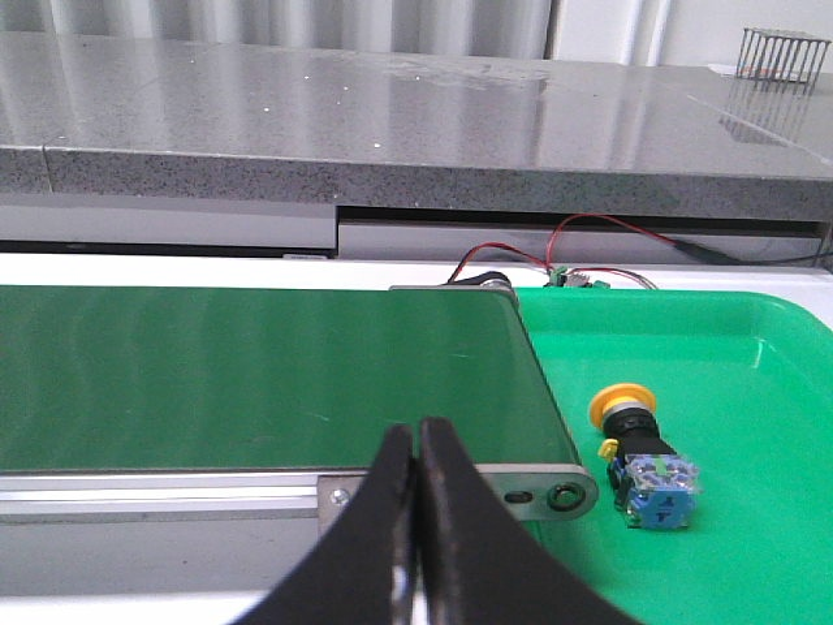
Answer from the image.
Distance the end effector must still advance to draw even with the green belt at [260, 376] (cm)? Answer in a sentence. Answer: The approach-axis offset between the TCP and the green belt at [260, 376] is 16.4 cm.
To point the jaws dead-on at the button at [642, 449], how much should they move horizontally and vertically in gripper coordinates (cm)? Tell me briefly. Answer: Move 11.0 cm to the right and 10.9 cm down.
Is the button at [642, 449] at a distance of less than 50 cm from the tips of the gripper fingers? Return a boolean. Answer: True
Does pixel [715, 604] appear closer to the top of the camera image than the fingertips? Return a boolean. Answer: False.
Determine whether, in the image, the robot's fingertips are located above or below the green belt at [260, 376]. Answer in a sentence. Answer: The robot's fingertips appear below the green belt at [260, 376] in the image.
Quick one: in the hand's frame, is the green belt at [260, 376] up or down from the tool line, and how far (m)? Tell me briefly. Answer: Go 0.065 m down.
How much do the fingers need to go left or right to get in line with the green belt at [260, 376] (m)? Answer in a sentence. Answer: In the left-right direction, the green belt at [260, 376] is displaced from the claw by 0.072 m to the left.
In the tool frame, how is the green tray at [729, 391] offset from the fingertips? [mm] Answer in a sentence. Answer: Move the gripper 194 mm to the right, 123 mm down and 251 mm forward.
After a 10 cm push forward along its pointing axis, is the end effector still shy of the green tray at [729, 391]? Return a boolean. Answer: True
